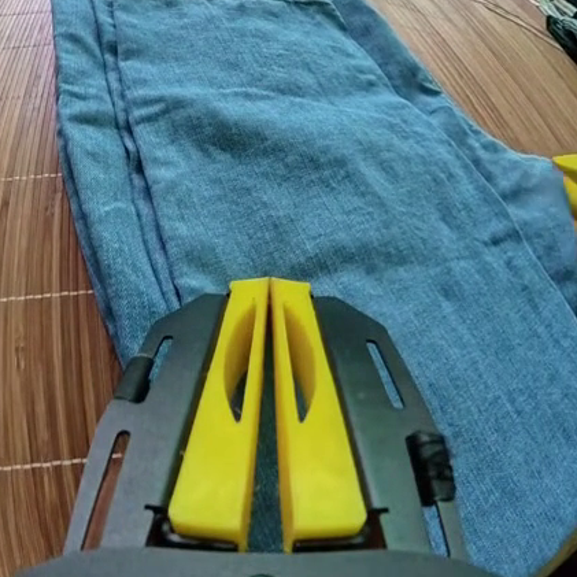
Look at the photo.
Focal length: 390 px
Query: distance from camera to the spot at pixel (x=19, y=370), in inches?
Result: 4.5 inches
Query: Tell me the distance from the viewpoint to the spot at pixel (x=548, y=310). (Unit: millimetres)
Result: 204 millimetres
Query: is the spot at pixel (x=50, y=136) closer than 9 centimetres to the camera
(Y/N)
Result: N
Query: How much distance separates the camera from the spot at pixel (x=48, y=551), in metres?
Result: 0.093 metres
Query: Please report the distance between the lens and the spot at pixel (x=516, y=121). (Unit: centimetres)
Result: 33.3 centimetres
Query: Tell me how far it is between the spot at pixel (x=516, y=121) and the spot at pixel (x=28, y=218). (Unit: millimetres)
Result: 414 millimetres
